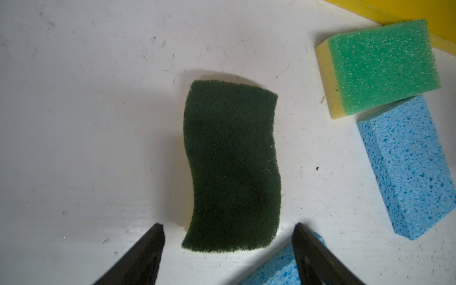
(1) How far off is the scourer @ (228,114) from the fingertips in each gripper direction (cm)?
Solution: About 0.3 cm to the right, 5.0 cm up and 5.1 cm forward.
